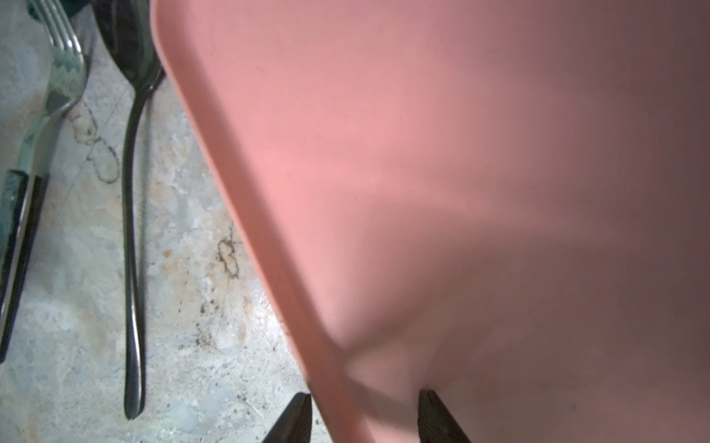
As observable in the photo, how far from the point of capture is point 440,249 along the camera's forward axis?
0.090 m

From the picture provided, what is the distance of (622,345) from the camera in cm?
8.3

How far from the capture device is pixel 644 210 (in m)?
0.077

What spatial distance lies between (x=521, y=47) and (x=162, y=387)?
212mm

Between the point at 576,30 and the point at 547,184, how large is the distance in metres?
0.042

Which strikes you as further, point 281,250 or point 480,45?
point 281,250

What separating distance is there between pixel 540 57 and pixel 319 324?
0.378 feet

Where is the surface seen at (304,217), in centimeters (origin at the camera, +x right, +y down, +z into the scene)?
(-2.1, -0.1, 9.6)

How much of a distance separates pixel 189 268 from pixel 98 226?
5.1 cm

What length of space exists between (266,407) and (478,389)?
3.88 inches

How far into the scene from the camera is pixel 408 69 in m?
0.081

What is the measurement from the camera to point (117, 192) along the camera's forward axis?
0.113m

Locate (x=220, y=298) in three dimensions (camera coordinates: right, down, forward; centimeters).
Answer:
(-6.4, 3.3, 11.4)

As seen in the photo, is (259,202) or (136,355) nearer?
(259,202)

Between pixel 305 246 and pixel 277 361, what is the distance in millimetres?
57

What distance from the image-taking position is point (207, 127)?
0.093 meters

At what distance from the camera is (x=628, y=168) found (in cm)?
7.6

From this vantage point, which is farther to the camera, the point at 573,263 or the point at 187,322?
the point at 187,322

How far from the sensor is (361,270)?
9.6 centimetres

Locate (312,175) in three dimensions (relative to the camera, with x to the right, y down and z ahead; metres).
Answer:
(-0.017, -0.016, 0.092)

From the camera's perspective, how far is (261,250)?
96 mm
